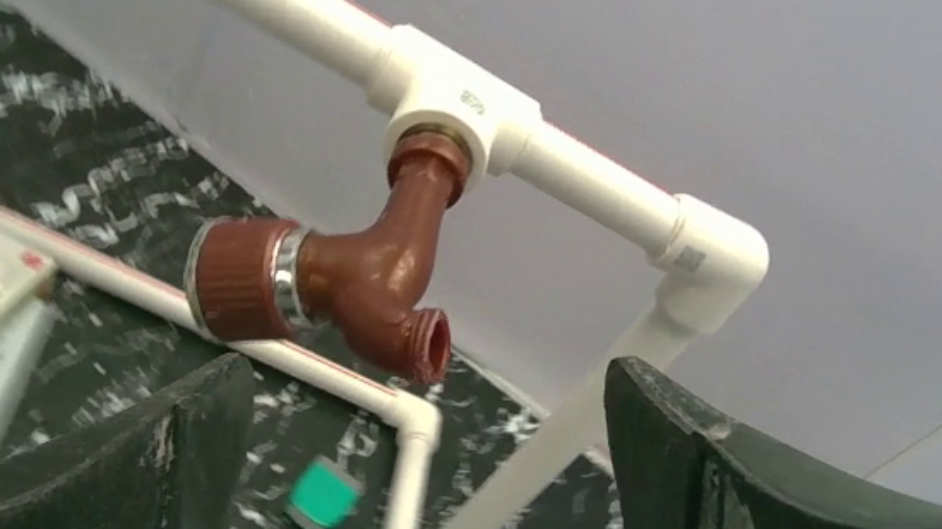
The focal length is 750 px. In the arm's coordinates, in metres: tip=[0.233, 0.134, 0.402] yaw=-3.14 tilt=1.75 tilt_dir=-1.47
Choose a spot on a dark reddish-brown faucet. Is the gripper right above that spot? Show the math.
Dark reddish-brown faucet: at (280, 278)
Going straight down, the gripper lands: below the picture
Error right in the picture: about -0.029 m
Error up in the picture: about 0.056 m
Picture right, in the arm's axes = (cos(yaw), sin(yaw)) = (cos(-3.14), sin(-3.14)) = (-1.000, -0.002)
Picture up, in the arm's axes = (-sin(yaw), cos(yaw)) = (0.002, -1.000)
Move = error right * picture right + error up * picture up = -0.029 * (-1.000, -0.002) + 0.056 * (0.002, -1.000) = (0.029, -0.056) m
New position = tip + move = (0.233, 0.134) + (0.029, -0.056) = (0.262, 0.078) m
Distance to move = sqrt(0.029^2 + (-0.056)^2) = 0.063 m
Lined up (within 0.02 m)? 0.063 >= 0.02, so no
